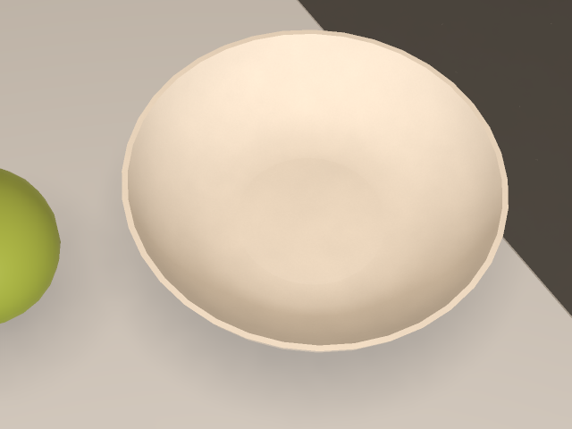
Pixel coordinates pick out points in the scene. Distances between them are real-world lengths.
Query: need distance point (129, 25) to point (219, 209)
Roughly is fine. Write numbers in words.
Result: One hundred forty-six millimetres
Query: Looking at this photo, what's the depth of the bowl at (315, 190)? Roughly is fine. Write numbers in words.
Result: Six hundred nineteen millimetres
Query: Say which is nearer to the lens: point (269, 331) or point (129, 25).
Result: Point (269, 331)
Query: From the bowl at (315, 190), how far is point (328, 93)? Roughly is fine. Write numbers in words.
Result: Fifty-nine millimetres
